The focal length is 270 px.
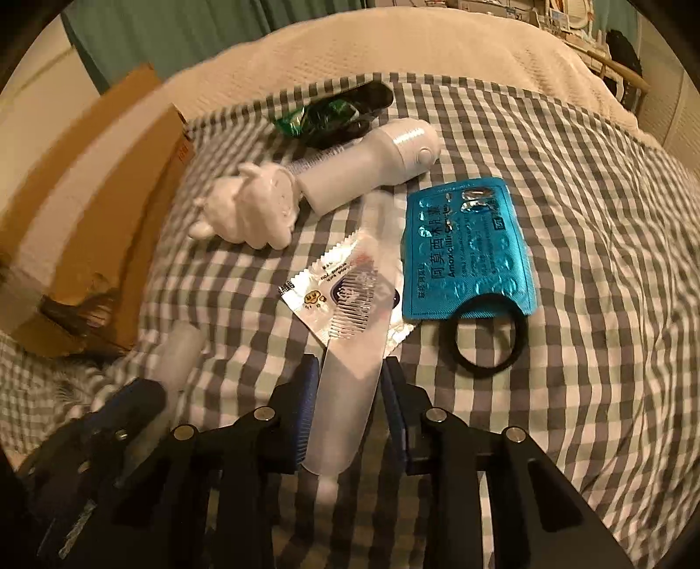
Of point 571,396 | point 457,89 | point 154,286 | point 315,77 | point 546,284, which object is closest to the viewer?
point 571,396

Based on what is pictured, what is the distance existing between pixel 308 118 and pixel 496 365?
213 millimetres

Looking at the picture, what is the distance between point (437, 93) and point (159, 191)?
0.281 metres

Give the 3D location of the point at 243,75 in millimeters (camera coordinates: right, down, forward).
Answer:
(-162, -331, 285)

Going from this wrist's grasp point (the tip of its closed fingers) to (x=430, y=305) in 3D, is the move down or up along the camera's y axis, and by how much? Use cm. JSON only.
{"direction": "up", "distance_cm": 3.1}

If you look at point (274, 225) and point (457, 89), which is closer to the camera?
point (274, 225)

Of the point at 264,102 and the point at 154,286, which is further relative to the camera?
the point at 264,102

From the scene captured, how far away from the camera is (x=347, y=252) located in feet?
0.484

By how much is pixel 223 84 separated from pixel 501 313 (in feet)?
1.536

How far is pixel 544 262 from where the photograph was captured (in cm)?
11.9

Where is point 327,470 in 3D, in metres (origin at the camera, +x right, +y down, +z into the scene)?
(-0.010, 0.077, 0.099)

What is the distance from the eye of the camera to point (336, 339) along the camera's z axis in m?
0.124

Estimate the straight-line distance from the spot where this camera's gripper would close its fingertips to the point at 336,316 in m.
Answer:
0.027

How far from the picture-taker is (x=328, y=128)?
0.177m

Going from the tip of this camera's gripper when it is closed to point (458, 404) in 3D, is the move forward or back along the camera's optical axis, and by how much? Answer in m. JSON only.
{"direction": "back", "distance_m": 0.023}

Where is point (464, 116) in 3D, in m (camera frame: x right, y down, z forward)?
(0.102, -0.158, 0.188)

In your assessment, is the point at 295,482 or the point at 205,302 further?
the point at 205,302

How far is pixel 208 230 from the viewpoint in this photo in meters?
0.145

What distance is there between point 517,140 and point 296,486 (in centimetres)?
28.1

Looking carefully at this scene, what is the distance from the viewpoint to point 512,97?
0.184 m

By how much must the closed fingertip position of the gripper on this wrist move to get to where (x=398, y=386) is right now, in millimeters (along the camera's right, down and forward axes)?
(17, -2, -35)

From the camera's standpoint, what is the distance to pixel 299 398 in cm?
8.7

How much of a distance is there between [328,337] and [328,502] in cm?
7.8

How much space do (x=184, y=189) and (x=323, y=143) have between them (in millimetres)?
149

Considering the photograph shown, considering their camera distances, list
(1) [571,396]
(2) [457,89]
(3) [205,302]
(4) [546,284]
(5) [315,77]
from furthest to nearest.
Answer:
(5) [315,77]
(2) [457,89]
(3) [205,302]
(4) [546,284]
(1) [571,396]

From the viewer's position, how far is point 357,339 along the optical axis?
0.404 ft

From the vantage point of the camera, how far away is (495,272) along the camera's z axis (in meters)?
0.118
